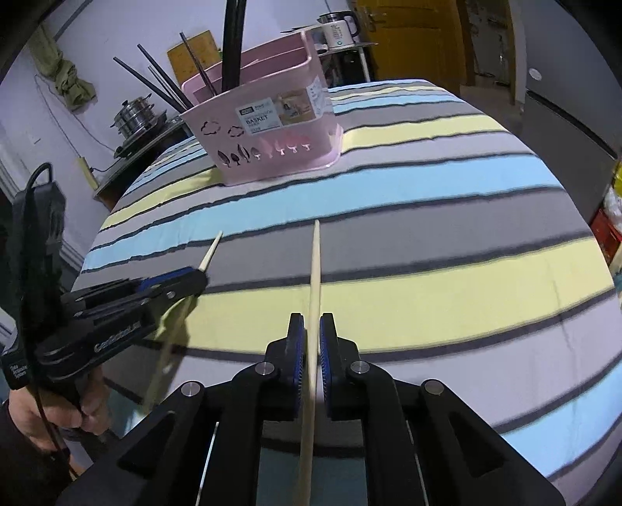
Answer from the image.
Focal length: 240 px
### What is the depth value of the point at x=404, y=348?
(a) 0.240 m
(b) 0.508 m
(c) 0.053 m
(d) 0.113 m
(d)

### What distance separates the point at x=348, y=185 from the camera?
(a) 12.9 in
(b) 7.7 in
(b)

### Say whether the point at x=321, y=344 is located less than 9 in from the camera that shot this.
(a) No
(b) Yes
(b)

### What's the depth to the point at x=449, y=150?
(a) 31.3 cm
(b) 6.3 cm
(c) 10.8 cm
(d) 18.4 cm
(d)

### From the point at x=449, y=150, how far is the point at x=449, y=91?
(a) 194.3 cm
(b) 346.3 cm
(a)

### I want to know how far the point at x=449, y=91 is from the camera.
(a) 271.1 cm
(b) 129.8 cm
(b)

